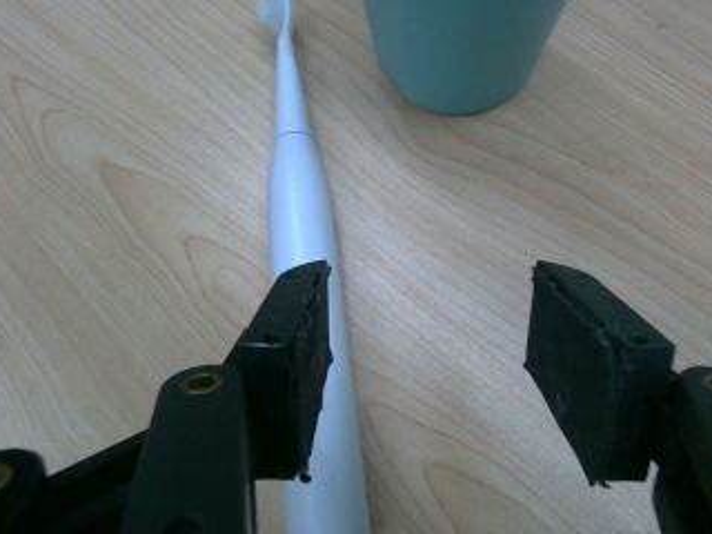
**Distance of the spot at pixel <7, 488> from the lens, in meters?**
About 0.055 m from the camera.

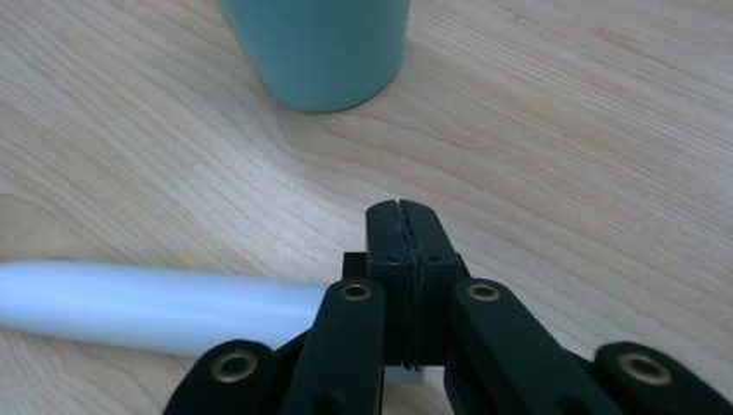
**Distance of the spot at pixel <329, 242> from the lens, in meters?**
About 0.136 m from the camera.

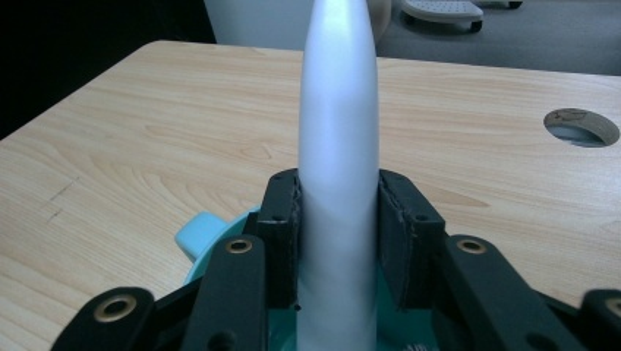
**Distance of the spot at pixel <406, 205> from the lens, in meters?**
About 0.080 m from the camera.

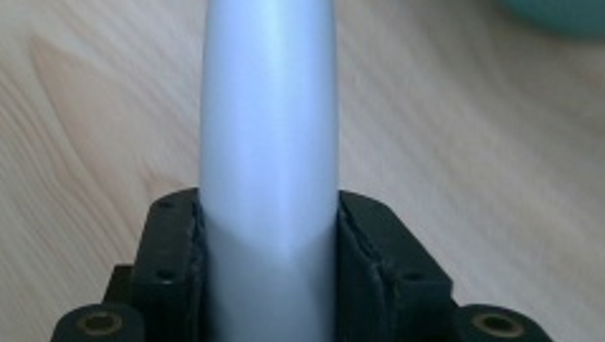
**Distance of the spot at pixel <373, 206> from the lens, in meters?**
About 0.099 m from the camera.

